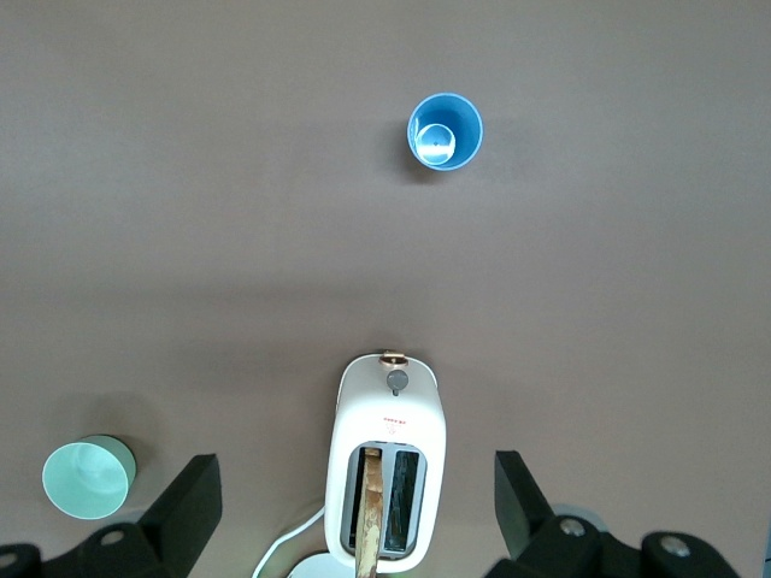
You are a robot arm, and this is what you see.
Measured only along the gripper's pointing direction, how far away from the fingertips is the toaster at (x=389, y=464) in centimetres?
34.2 centimeters.

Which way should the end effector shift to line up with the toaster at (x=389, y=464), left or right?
Right.

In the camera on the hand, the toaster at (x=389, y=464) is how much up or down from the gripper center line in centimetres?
Down: 17.6 centimeters.

